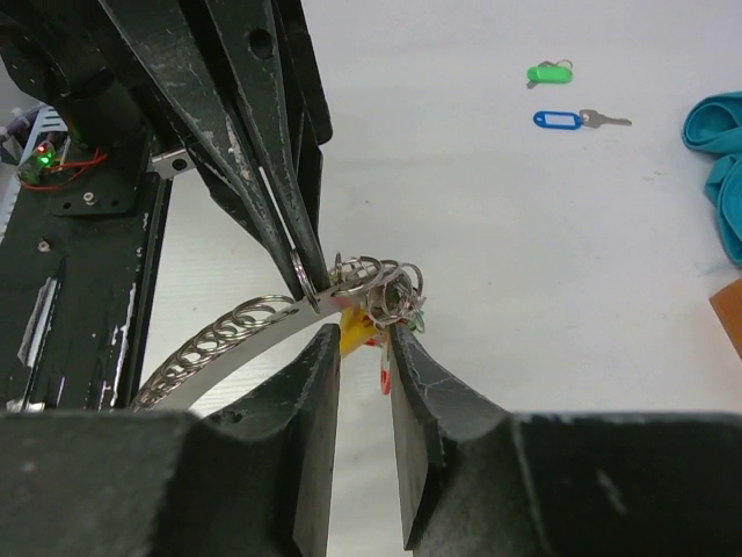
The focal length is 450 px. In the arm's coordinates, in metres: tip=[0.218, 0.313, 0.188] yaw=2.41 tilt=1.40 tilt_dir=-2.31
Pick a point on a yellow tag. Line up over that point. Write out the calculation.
Yellow tag: at (356, 327)
Spot straight below the gripper: (355, 434)
Error right in the picture ≈ -0.002 m
Error up in the picture ≈ 0.007 m
Picture right, in the arm's axes = (cos(yaw), sin(yaw)) = (cos(2.41), sin(2.41)) = (-0.744, 0.668)
Picture up, in the arm's axes = (-sin(yaw), cos(yaw)) = (-0.668, -0.744)
Move = error right × picture right + error up × picture up = -0.002 × (-0.744, 0.668) + 0.007 × (-0.668, -0.744) = (-0.003, -0.007) m
New position = tip + move = (0.218, 0.313) + (-0.003, -0.007) = (0.215, 0.306) m
Distance to move = √((-0.003)² + (-0.007)²) = 0.008 m
Lined up to begin with (within 0.02 m)? 0.008 < 0.02, so yes
